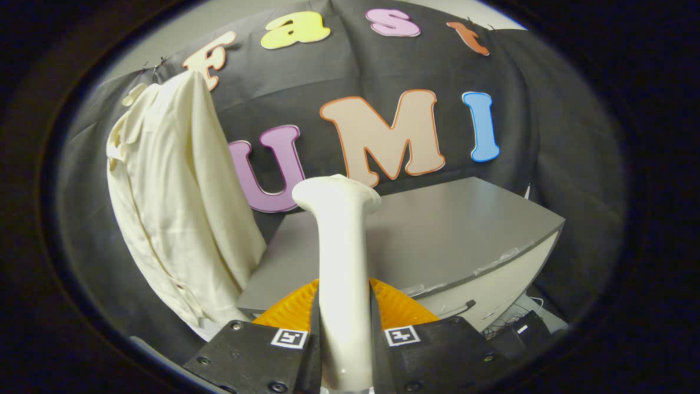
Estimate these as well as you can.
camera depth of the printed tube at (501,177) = not in this picture
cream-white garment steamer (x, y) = (341,261)
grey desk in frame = true
